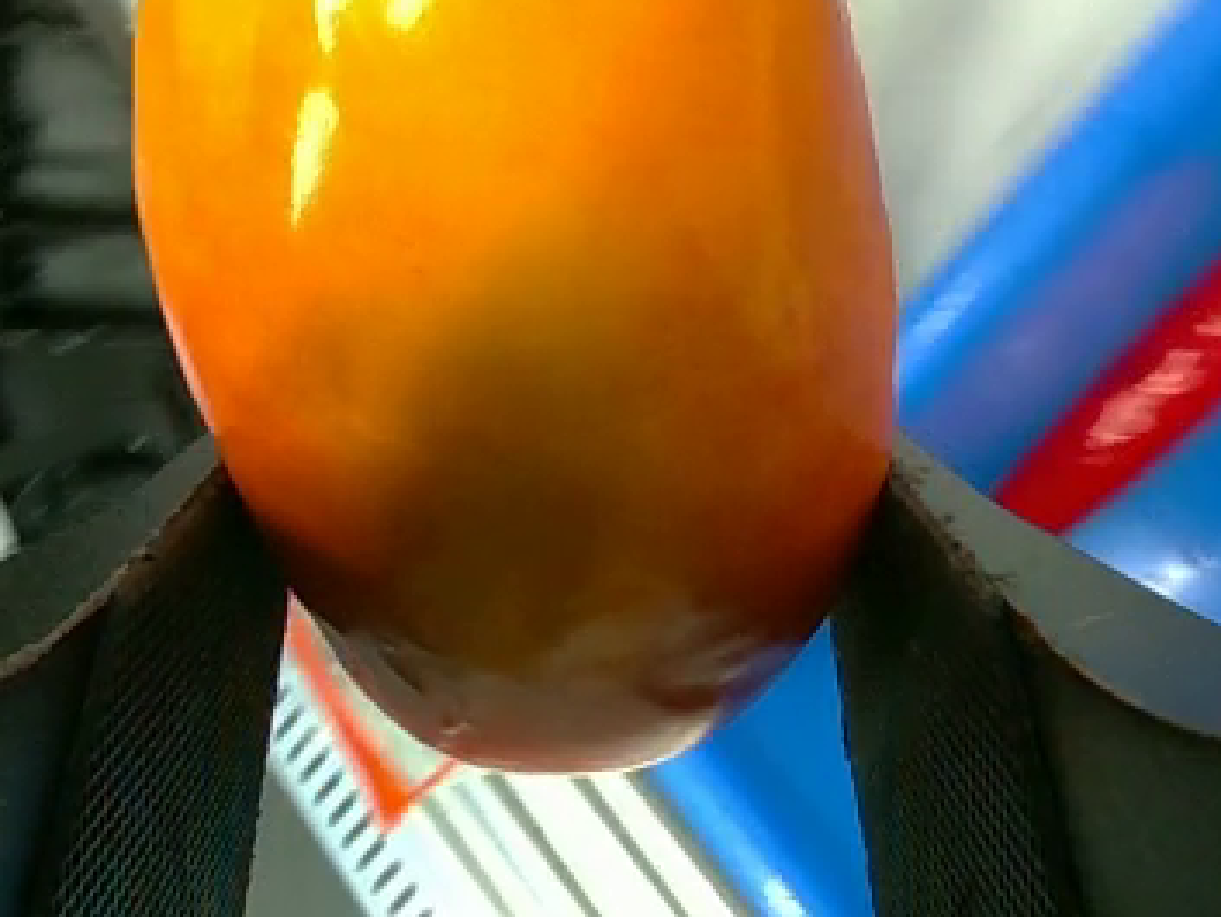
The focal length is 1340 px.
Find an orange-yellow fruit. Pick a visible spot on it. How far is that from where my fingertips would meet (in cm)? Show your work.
Where the fingertips would meet: at (514, 452), depth: about 14.9 cm
Orange-yellow fruit: at (513, 143), depth: about 8.9 cm
Forward = object depth - fingertip depth = 8.9 - 14.9 = -6.0 cm
Right of the fingertips: about 0.0 cm
Down from the fingertips: about -2.7 cm
Distance = sqrt(forward^2 + right^2 + down^2) = sqrt((-6.0)^2 + 0.0^2 + (-2.7)^2) = 6.6 cm
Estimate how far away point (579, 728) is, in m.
0.127
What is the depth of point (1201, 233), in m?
0.363
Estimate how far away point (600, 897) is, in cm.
49.6
